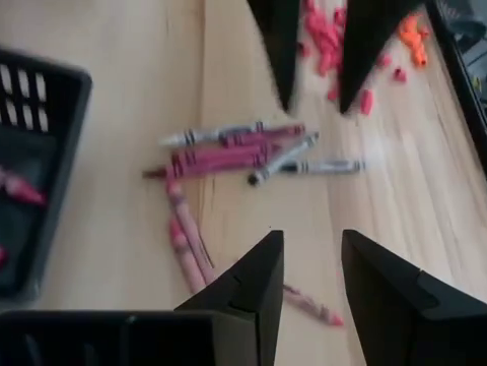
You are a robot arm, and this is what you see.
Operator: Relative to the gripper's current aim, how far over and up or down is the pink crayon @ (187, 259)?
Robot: left 7.0 centimeters and down 5.8 centimeters
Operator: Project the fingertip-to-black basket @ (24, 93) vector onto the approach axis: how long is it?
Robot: 7.3 centimeters
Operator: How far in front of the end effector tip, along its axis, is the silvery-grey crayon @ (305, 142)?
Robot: 18.8 centimeters
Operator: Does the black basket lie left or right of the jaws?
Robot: left
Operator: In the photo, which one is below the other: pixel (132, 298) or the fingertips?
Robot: pixel (132, 298)
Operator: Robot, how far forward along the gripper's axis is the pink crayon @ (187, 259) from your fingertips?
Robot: 7.6 centimeters
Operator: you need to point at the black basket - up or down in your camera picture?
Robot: up
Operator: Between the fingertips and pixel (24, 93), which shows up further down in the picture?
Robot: the fingertips
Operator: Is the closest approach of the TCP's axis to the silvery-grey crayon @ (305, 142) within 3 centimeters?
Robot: yes
